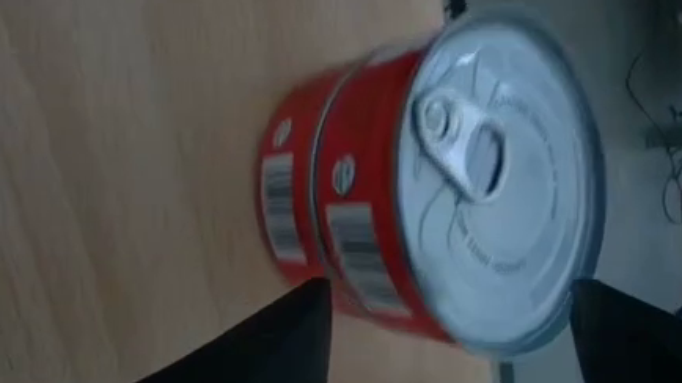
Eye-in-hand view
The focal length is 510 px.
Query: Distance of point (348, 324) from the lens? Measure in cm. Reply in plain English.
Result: The z-distance from the camera to point (348, 324) is 17.2 cm.
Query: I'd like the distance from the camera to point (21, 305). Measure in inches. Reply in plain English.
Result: Point (21, 305) is at a depth of 4.7 in.
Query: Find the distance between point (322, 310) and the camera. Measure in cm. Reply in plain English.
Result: Point (322, 310) is at a depth of 9.5 cm.
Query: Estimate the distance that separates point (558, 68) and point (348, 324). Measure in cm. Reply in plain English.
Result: The real-world distance between point (558, 68) and point (348, 324) is approximately 10.4 cm.
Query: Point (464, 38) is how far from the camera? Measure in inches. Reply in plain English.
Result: Measured from the camera, point (464, 38) is 4.7 in away.
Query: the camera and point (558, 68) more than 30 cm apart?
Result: No
